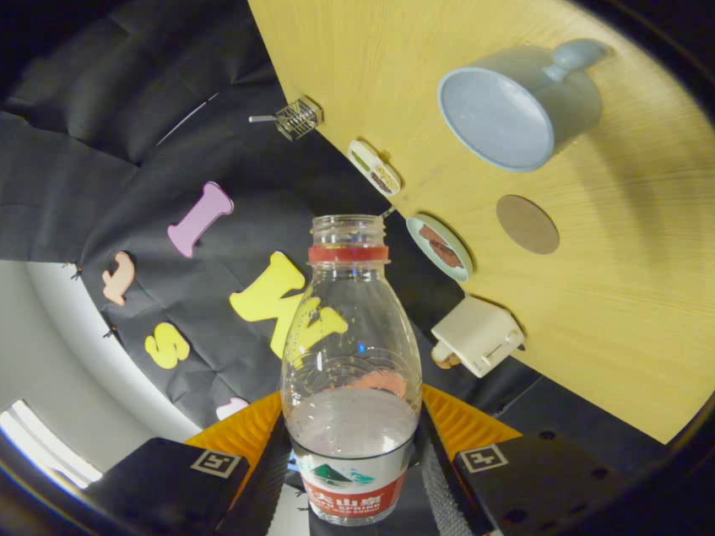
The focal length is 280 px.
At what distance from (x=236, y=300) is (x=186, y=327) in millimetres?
279

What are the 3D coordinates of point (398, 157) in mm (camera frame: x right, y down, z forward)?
(77, -239, 480)

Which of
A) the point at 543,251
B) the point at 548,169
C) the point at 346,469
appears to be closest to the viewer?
the point at 346,469

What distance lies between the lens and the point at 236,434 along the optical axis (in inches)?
3.16

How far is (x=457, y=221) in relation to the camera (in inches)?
19.81

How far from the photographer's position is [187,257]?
86.0cm

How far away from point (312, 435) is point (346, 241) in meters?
0.084

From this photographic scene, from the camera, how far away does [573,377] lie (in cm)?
49.6

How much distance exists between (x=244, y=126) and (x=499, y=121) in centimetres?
95.8

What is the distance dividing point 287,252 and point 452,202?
1.795 ft

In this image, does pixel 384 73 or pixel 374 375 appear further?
pixel 384 73

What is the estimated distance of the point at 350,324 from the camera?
92 millimetres

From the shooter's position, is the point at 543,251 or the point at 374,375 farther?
the point at 543,251

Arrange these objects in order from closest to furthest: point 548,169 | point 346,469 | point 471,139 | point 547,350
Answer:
point 346,469 → point 471,139 → point 548,169 → point 547,350

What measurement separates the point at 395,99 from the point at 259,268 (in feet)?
2.334

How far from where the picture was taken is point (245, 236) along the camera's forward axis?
842mm

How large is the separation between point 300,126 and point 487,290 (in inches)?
26.39

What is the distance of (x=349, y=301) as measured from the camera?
0.095m

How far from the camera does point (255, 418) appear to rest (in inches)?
3.74

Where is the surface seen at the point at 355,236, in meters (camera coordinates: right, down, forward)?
(-0.001, -0.013, 0.099)

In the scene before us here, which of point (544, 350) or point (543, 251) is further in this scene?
point (544, 350)

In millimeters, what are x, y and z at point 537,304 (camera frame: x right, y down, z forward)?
(358, 78, 462)

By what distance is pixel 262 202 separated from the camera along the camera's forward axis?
82.5cm
